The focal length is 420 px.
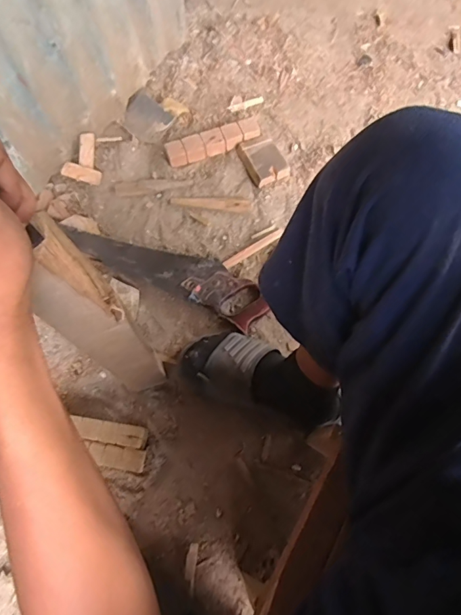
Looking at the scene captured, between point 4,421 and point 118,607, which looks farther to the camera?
point 118,607

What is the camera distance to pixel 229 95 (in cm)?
90.4

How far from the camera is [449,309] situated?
10.43 inches

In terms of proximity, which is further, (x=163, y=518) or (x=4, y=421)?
(x=163, y=518)

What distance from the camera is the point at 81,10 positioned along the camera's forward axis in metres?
0.680

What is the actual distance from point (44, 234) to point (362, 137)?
206mm

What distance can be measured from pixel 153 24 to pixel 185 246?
17.22 inches

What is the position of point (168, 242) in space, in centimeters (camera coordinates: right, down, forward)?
(-11.5, -12.0, 78.6)

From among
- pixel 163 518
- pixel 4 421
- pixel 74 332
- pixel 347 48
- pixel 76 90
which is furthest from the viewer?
pixel 347 48

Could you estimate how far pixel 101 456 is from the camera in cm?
60.8

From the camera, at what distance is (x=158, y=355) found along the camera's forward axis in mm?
705

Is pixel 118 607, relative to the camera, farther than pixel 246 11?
No

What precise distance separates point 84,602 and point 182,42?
3.310 ft

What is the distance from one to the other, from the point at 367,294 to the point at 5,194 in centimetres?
22.6

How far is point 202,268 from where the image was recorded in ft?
2.396

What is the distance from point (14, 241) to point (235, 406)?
1.650 feet

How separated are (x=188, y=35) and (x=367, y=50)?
402mm

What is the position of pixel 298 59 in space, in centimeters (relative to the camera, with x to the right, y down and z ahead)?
(15.1, -54.7, 94.8)

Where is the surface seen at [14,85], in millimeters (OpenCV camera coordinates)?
(-327, -336, 655)

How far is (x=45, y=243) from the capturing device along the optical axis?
0.874 feet

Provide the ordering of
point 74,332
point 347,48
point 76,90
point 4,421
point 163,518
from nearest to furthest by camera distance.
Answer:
point 4,421
point 74,332
point 163,518
point 76,90
point 347,48

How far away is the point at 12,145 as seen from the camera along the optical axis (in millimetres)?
692

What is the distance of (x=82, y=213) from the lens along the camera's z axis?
78.0cm
